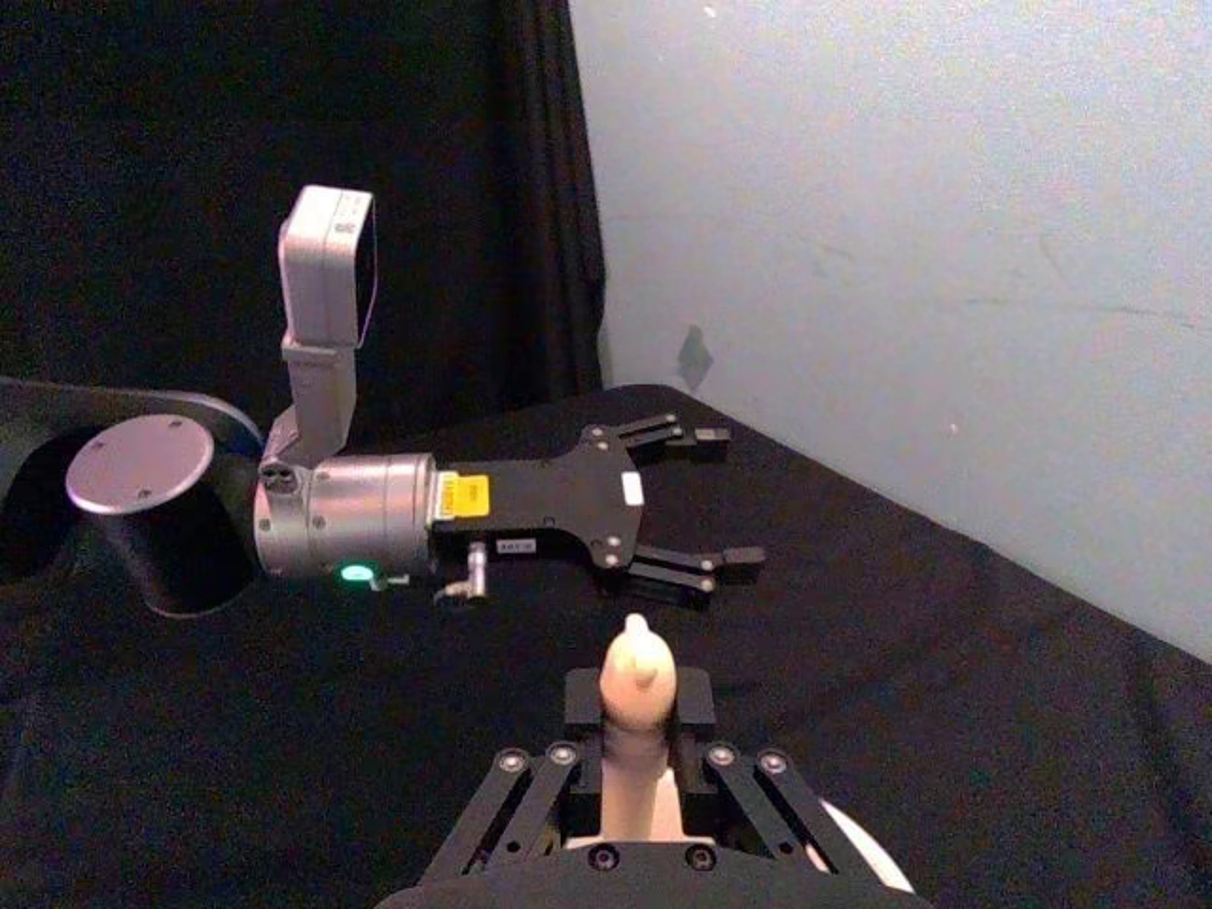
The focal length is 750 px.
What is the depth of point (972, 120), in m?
0.448
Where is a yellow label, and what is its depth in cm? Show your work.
Position in the image: (464, 493)
Edge pixels: (442, 496), (489, 496)
Apparent size = 489 − 442 = 47 px
Actual size ≈ 2.2 cm
Depth = focal length × actual size / apparent size = 750 × 2.2 / 47 = 35.1 cm
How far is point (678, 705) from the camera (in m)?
0.144
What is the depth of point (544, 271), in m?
0.928
